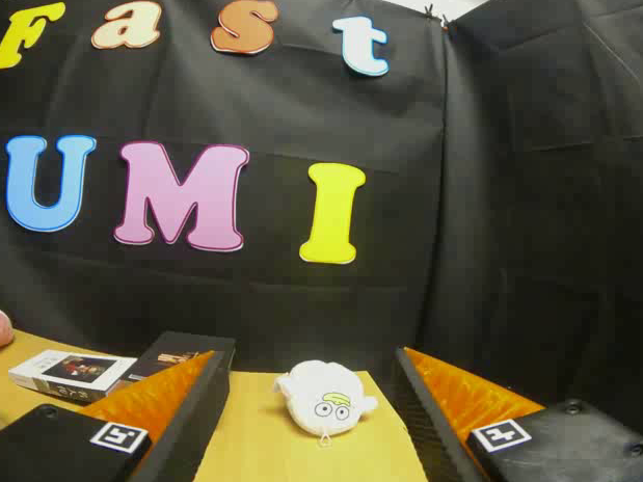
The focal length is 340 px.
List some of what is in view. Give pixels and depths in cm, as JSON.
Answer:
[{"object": "white plush toy", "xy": [322, 398], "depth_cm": 49.1}, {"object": "white book", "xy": [73, 374], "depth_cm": 46.8}, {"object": "dark book", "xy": [178, 351], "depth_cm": 57.7}]

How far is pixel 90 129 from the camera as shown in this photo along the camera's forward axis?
2.425 feet

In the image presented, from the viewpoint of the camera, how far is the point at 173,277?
0.83 meters

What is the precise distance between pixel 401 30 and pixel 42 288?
1518 mm

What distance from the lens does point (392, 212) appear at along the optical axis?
98.4cm

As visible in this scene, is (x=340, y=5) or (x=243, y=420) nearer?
(x=243, y=420)

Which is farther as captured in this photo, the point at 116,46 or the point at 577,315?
the point at 116,46

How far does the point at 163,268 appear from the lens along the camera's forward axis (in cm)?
82.7

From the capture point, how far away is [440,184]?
1.03 meters

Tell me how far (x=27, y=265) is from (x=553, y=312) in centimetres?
140.2

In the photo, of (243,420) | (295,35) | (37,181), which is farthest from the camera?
(295,35)

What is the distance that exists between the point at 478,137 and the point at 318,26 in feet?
2.17

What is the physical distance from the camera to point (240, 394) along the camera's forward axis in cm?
62.2

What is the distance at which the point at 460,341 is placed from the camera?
36.56 inches

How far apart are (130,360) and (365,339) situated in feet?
2.16

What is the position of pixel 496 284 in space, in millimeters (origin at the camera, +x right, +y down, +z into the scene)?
(483, 145, 855)

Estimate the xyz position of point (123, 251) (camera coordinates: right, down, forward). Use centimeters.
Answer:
(-52.5, 4.3, 79.7)

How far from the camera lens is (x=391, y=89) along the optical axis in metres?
0.97
